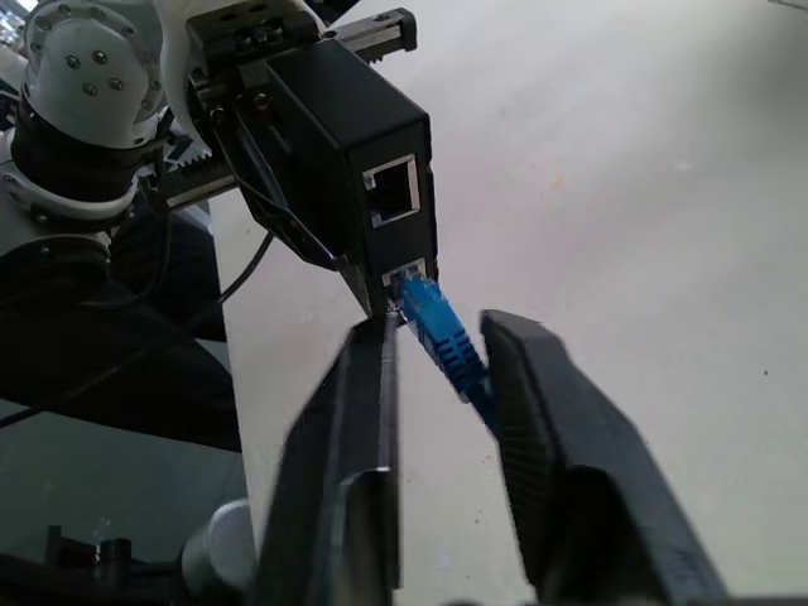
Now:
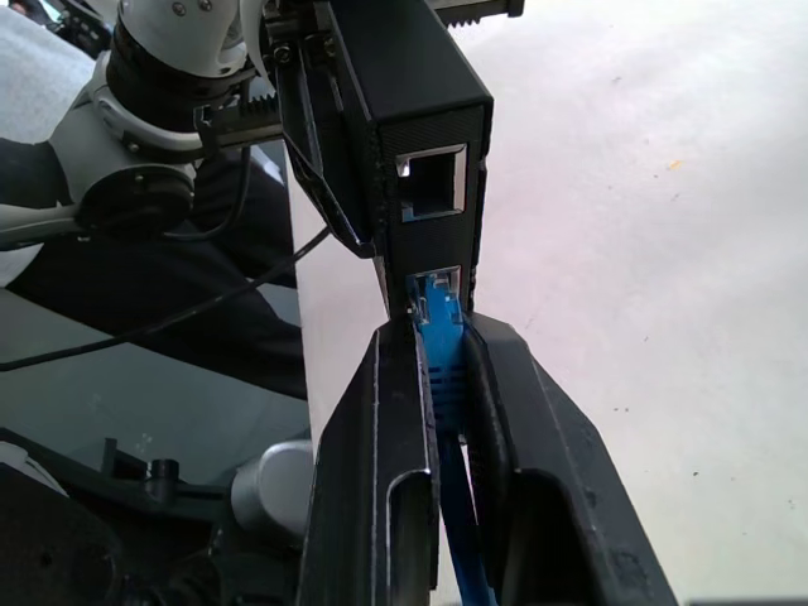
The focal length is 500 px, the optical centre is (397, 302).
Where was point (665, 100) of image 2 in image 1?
[545, 124]
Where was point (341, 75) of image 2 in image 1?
moved
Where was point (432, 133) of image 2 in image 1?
moved
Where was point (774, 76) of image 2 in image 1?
[630, 96]
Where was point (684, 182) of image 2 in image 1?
[568, 196]
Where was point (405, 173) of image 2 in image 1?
moved
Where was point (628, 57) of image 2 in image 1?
[510, 89]
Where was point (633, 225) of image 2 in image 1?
[527, 241]
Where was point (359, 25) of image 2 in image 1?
moved
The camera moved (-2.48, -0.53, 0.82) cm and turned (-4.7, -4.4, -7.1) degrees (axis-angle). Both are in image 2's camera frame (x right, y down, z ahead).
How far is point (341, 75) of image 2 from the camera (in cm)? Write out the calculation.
In image 1: it moved, so can't triangulate
Depth by eye ≈ 8.7 cm
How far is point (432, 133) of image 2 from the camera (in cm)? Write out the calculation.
In image 1: it moved, so can't triangulate
Depth by eye ≈ 7.3 cm
